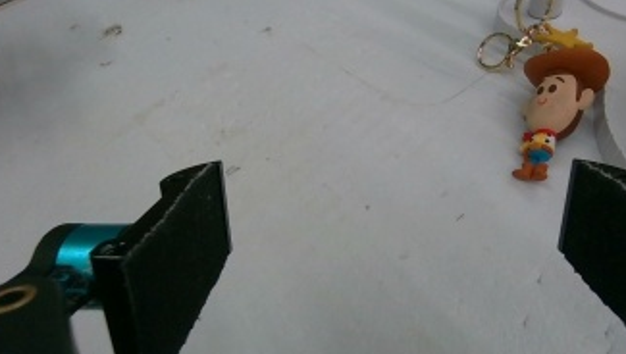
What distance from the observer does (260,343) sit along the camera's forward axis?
0.566 feet

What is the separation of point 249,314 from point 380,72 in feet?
0.550

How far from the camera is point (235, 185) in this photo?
0.233m

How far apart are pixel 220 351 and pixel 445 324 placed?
0.298 feet

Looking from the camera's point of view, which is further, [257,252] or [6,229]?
[6,229]

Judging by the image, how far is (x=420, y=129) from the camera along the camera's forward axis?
0.744 feet

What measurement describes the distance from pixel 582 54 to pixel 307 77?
0.530 ft

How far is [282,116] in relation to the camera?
10.26 inches

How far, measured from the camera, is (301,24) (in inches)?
12.85

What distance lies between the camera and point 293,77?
0.929 ft

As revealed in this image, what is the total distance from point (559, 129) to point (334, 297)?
0.132 meters

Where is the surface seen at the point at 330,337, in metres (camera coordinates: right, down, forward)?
(0.007, 0.064, 0.167)

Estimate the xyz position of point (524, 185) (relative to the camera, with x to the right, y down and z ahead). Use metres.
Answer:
(0.100, 0.004, 0.189)

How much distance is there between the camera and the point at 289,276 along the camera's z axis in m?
0.189

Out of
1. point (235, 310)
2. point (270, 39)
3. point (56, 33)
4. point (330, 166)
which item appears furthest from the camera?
point (56, 33)

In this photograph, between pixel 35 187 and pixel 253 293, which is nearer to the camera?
pixel 253 293

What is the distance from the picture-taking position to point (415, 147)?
8.65 inches
